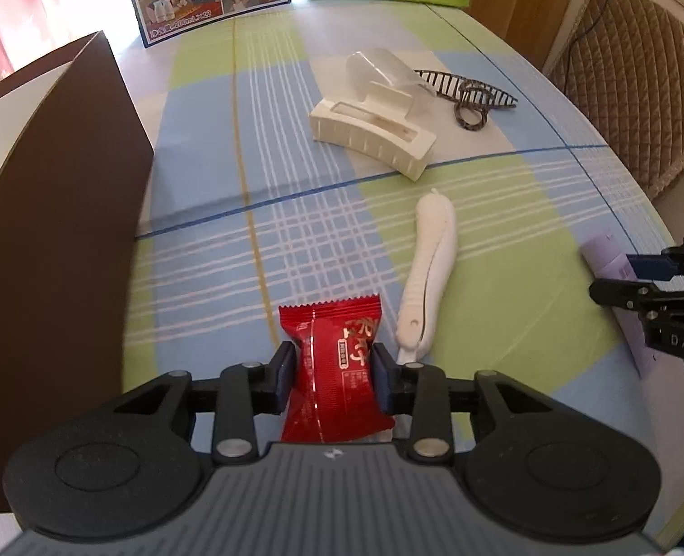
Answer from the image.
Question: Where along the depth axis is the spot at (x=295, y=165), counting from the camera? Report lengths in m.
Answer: Its depth is about 0.224 m.

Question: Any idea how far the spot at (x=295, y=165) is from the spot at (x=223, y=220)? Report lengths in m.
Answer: The distance is about 0.064 m.

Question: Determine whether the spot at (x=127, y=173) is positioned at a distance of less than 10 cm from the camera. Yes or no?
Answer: no

